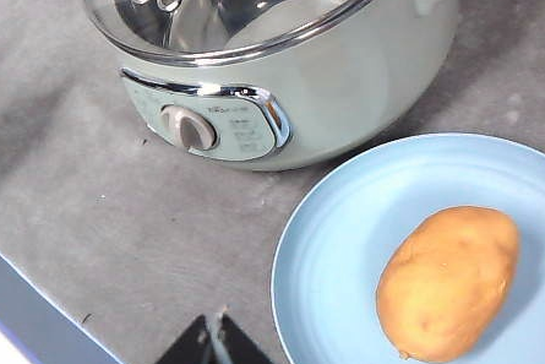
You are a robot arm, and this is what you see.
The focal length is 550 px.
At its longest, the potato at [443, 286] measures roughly 9.4 centimeters.
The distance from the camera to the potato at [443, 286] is 28.5 centimeters.
